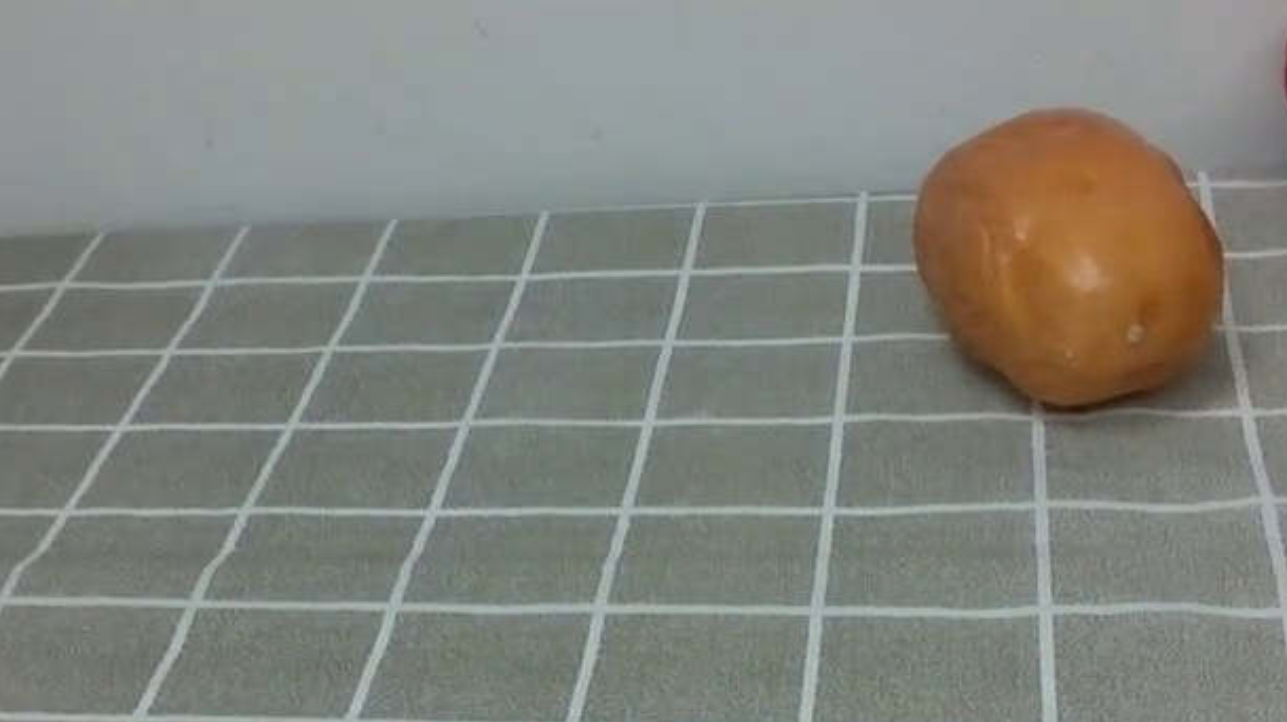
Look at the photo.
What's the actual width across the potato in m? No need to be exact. 0.06 m
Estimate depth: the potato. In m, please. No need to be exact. 0.43 m
